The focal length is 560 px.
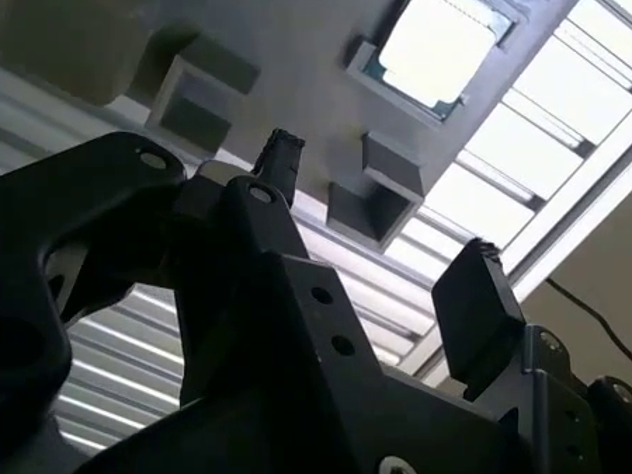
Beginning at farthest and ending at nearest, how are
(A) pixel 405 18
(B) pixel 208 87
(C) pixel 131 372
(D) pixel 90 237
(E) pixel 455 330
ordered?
(C) pixel 131 372, (B) pixel 208 87, (A) pixel 405 18, (E) pixel 455 330, (D) pixel 90 237

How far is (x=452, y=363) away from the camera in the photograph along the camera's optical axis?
0.429 feet

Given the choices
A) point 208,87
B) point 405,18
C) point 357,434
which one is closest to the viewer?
point 357,434

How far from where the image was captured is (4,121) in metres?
0.30

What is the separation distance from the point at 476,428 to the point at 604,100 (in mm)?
245

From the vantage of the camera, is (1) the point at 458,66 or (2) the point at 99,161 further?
(1) the point at 458,66

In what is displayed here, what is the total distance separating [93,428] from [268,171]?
1.238 ft

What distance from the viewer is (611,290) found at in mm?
1289

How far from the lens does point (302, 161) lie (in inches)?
11.55

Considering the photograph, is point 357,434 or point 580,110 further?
point 580,110

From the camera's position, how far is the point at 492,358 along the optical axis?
0.392 feet

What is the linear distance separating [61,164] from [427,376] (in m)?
0.33

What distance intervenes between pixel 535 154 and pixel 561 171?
18 millimetres

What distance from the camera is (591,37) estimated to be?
0.26 meters

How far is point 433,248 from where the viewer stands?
32.6 centimetres

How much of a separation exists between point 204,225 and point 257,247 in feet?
0.05

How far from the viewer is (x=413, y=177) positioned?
0.27m

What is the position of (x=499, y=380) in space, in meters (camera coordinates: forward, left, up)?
(0.110, -0.037, -0.029)

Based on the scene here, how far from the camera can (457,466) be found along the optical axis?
0.248ft

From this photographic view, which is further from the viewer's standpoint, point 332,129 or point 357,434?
point 332,129

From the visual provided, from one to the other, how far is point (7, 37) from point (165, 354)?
0.934 feet

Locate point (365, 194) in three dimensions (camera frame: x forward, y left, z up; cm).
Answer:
(30.1, -2.7, 2.3)

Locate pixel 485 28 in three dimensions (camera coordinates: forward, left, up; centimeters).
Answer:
(23.6, -7.4, 9.1)
